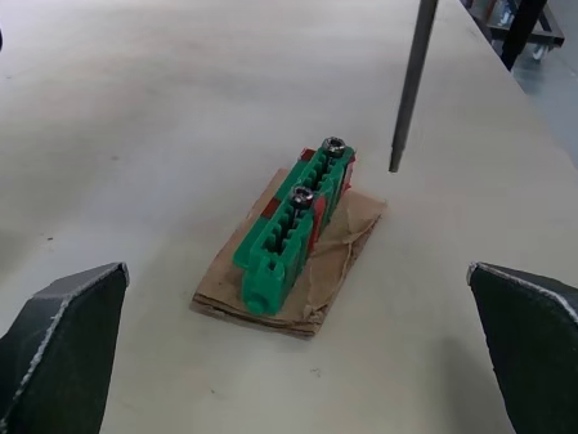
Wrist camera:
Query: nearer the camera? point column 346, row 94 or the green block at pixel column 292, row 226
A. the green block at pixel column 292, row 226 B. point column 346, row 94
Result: A. the green block at pixel column 292, row 226
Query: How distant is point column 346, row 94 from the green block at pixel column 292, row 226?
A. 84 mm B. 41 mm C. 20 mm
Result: A. 84 mm
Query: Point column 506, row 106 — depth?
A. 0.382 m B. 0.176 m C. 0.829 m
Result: B. 0.176 m
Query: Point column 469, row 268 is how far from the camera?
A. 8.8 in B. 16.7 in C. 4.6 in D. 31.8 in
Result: C. 4.6 in
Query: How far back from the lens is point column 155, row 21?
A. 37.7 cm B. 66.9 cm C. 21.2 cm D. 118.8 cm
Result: C. 21.2 cm
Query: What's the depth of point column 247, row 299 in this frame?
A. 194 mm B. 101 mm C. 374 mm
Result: B. 101 mm
